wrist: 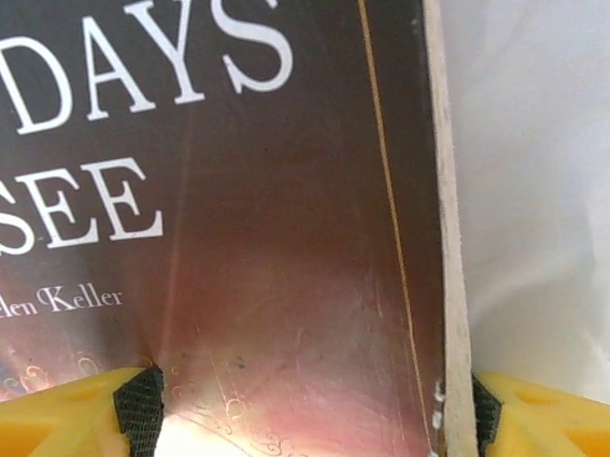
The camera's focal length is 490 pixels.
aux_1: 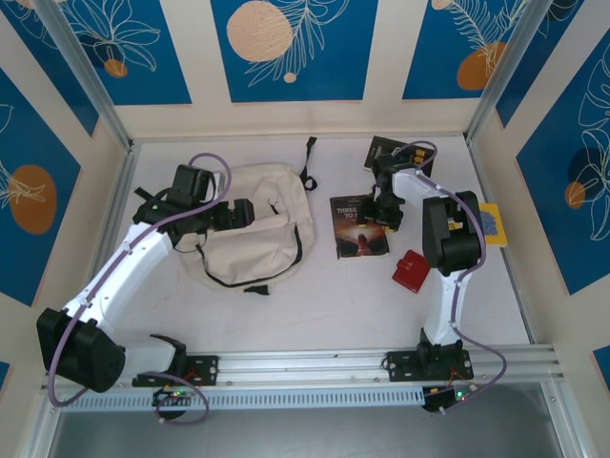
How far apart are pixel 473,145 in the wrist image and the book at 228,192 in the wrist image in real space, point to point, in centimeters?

Roughly 3.7 centimeters

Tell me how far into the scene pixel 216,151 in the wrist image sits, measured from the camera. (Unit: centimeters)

Roughly 7.0 centimeters

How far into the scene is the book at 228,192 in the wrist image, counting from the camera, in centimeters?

Roughly 7.3 centimeters

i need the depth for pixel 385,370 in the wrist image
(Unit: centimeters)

Roughly 8.1 centimeters

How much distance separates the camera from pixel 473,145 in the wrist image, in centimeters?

Roughly 7.2 centimeters

